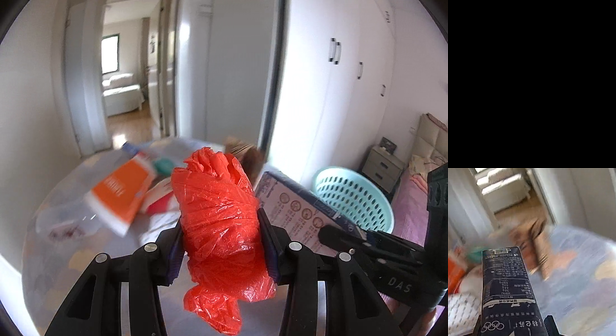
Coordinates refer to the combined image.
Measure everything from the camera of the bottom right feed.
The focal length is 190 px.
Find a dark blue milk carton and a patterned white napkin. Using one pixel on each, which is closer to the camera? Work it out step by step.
Dark blue milk carton: at (508, 307), depth ≈ 11.2 cm
Patterned white napkin: at (458, 312), depth ≈ 29.3 cm
Depths: 11.2 < 29.3
Closer to the camera: dark blue milk carton
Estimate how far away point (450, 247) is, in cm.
144.2
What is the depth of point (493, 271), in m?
0.15
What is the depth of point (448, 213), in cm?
232.6
